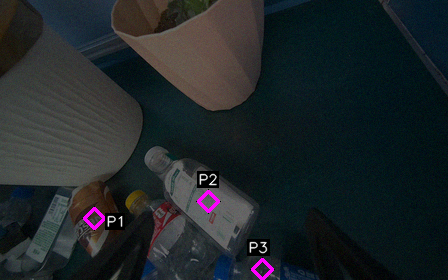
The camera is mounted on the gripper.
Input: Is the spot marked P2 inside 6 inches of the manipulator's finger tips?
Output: Yes
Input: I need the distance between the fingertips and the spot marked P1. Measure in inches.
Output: 10.5 inches.
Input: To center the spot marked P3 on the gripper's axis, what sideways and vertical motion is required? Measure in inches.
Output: Roughly 1.6 inches to the right and 4.4 inches down.
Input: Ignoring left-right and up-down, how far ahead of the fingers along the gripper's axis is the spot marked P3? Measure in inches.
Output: 0.9 inches or so.
